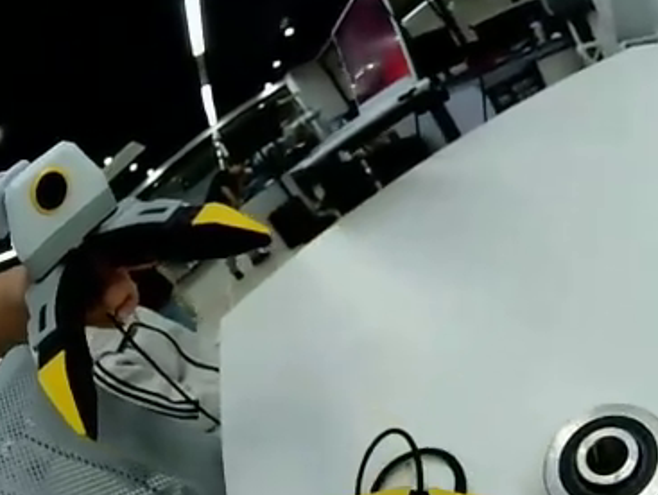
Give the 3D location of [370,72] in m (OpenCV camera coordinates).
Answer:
(0.067, -0.361, 0.721)

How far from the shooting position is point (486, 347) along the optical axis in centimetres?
17.3

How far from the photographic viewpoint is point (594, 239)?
18.7 cm

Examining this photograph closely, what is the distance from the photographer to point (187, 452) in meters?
0.24

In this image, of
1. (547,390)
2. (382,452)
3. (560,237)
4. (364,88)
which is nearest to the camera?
(547,390)

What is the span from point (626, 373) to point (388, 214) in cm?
36.6

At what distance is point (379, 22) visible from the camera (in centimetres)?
58.9

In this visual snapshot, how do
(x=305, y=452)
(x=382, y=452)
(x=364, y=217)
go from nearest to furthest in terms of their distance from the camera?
(x=382, y=452), (x=305, y=452), (x=364, y=217)

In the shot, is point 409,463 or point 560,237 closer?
point 409,463

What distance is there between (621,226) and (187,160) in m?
4.96

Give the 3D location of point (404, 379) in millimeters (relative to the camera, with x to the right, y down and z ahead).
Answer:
(39, 71, 192)

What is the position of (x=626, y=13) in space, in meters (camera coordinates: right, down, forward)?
(1.472, -1.397, 1.305)

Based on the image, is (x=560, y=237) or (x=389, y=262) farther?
(x=389, y=262)

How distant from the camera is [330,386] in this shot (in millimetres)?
227

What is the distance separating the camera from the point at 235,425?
0.849 feet

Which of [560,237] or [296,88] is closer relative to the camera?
[560,237]

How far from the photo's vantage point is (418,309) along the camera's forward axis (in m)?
0.24

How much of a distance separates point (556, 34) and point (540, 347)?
2.51 m

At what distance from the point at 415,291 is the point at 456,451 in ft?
0.46

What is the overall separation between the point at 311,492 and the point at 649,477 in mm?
152

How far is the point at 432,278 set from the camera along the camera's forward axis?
26.3 centimetres

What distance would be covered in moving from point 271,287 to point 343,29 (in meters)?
0.61

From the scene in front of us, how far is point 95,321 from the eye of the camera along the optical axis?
0.25 metres
